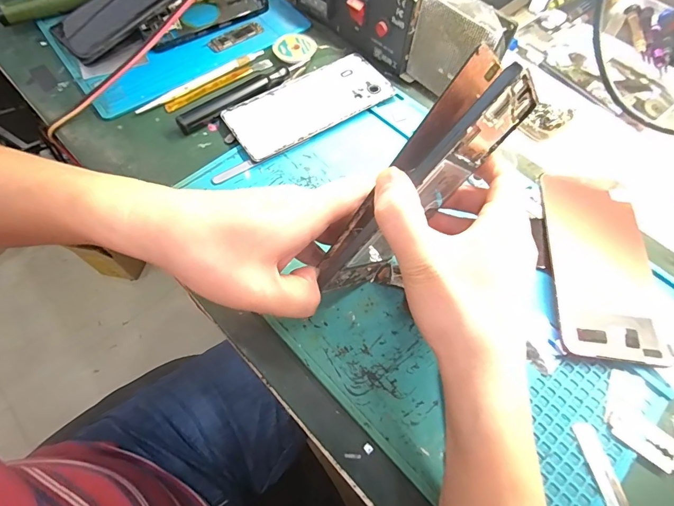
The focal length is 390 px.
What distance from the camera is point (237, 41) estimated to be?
0.440 meters

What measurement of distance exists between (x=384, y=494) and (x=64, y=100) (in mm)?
461

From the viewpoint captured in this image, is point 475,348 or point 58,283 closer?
point 475,348

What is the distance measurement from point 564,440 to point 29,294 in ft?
4.478

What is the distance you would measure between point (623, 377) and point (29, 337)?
1336 mm

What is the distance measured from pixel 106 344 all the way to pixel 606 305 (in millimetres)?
1151

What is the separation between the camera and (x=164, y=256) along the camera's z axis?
0.211 m

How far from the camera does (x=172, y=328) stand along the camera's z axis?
3.506 feet

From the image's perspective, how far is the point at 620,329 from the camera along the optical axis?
0.275 m

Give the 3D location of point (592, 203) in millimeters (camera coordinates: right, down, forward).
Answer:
(218, -42, 335)

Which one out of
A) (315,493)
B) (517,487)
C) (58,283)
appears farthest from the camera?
(58,283)

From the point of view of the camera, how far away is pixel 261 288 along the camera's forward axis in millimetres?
207

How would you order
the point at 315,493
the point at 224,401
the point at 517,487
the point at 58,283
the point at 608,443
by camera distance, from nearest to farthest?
the point at 517,487 → the point at 608,443 → the point at 224,401 → the point at 315,493 → the point at 58,283

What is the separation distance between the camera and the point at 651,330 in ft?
0.903

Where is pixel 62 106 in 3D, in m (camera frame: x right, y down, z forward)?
(-0.278, -0.149, 0.398)

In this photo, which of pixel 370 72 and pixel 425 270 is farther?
pixel 370 72

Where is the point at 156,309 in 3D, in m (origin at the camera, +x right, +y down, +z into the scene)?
(-0.507, 0.158, 1.101)

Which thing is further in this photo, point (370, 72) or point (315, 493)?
point (315, 493)

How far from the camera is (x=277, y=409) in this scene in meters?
0.486

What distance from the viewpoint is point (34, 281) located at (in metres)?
1.156

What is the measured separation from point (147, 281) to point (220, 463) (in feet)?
2.695

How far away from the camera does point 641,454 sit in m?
0.250

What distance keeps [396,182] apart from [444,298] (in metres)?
0.063
